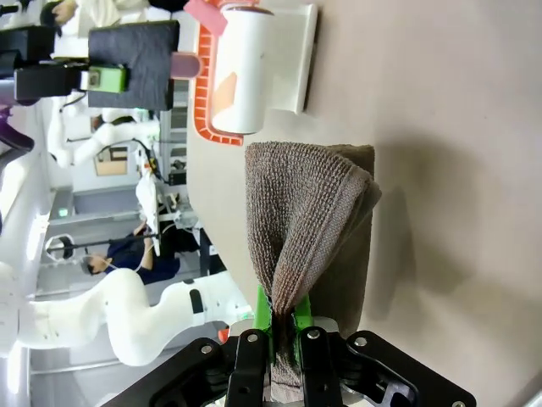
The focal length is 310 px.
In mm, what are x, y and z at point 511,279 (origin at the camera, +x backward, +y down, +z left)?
(-132, 38, -141)

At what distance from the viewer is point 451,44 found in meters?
0.143

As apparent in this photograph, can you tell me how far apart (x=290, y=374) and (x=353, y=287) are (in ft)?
0.195

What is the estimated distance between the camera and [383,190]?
0.235m

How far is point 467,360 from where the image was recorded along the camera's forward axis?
164 millimetres

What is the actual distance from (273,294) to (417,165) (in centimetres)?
14.2

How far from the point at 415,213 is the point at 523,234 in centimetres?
8.8

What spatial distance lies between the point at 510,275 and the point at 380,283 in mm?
131

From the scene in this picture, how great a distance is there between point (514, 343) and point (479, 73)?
0.159 m

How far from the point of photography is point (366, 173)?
12.4 cm

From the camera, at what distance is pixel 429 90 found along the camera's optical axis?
171 millimetres

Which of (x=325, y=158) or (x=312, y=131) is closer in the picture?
(x=325, y=158)

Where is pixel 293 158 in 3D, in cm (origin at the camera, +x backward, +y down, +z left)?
(-13.1, -2.3, -1.2)

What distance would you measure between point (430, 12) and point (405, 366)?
0.656 ft

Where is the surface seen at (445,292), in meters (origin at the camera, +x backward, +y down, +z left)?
(-0.184, 0.055, -0.126)

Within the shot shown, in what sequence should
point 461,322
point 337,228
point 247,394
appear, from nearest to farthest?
point 247,394 → point 337,228 → point 461,322

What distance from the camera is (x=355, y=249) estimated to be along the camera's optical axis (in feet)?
0.498

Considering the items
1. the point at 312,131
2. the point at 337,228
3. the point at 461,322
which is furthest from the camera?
the point at 312,131

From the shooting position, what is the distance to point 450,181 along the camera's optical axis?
0.559ft

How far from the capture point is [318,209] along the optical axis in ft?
0.402

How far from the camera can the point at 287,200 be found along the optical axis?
13.1 centimetres

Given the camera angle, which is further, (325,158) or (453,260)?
(453,260)
